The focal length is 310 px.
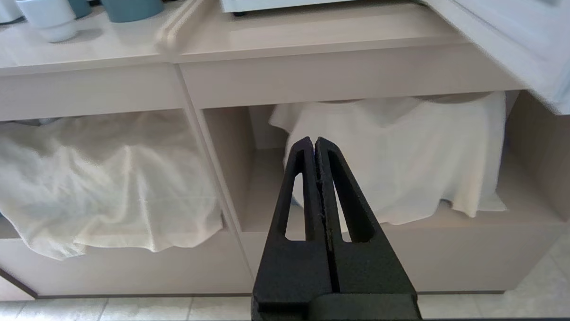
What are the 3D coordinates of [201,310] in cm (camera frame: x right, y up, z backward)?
(-28.7, -51.5, -105.3)

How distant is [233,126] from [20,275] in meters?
0.932

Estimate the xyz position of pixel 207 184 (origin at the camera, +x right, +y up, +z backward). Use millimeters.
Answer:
(-204, -63, -815)

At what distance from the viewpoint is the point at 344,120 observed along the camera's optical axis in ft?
2.252

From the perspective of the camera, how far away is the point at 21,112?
580 millimetres

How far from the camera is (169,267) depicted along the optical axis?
3.155ft

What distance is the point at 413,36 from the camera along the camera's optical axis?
1.491 ft

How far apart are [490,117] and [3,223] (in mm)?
1349

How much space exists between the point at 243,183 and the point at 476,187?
594mm

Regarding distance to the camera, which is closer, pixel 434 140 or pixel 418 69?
pixel 418 69

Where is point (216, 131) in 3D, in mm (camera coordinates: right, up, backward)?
(-143, 60, -644)

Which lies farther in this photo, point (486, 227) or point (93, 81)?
point (486, 227)

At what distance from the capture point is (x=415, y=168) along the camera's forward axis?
73.0 centimetres

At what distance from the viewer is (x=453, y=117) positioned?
2.156 ft

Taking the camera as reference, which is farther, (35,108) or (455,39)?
(35,108)

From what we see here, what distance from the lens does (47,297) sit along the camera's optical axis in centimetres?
116.4

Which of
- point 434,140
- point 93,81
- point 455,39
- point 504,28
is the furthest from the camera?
point 434,140

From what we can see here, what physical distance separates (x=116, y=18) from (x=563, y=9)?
71.5 cm

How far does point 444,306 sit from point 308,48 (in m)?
1.005

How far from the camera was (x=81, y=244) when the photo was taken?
863 mm

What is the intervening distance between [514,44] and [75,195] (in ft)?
3.306

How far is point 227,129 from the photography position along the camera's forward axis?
2.375ft

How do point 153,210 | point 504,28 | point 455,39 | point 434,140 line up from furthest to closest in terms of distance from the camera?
point 153,210 > point 434,140 > point 455,39 > point 504,28
